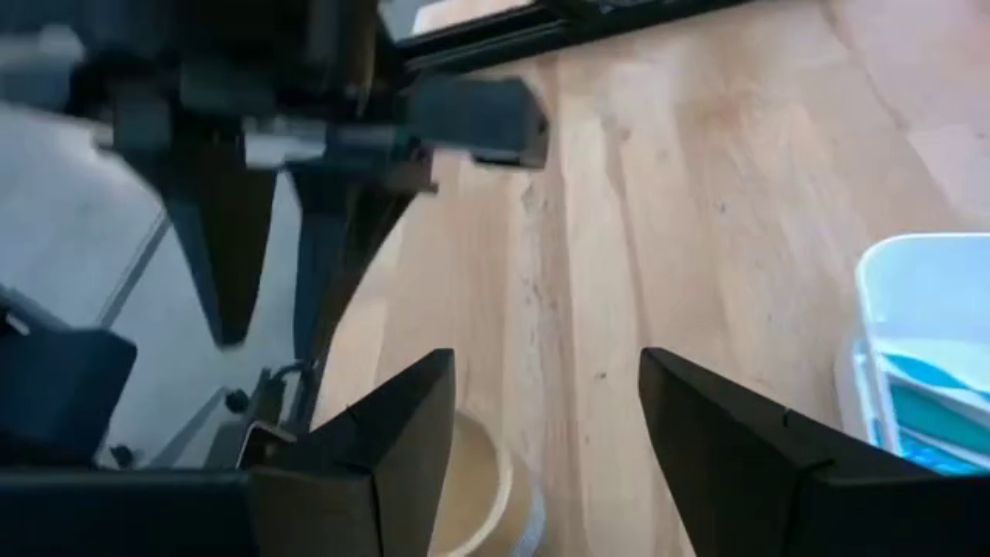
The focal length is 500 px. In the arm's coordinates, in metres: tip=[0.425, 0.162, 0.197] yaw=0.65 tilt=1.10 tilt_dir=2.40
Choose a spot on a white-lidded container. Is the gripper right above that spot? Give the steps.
White-lidded container: at (916, 350)
Spot straight below the gripper: (644, 555)
Offset right in the image ≈ 0.155 m
Offset up in the image ≈ 0.083 m
Image right, in the arm's axes = (cos(yaw), sin(yaw)) = (cos(0.65), sin(0.65)) = (0.796, 0.605)
Image up, in the arm's axes = (-sin(yaw), cos(yaw)) = (-0.605, 0.796)
Move = offset right · image right + offset up · image up = 0.155 · (0.796, 0.605) + 0.083 · (-0.605, 0.796) = (0.073, 0.160) m
Target = tip + move = (0.425, 0.162) + (0.073, 0.160) = (0.498, 0.322) m
Distance to move = √(0.073² + 0.160²) = 0.176 m
Lined up (within 0.02 m)? 0.176 ≥ 0.02, so no
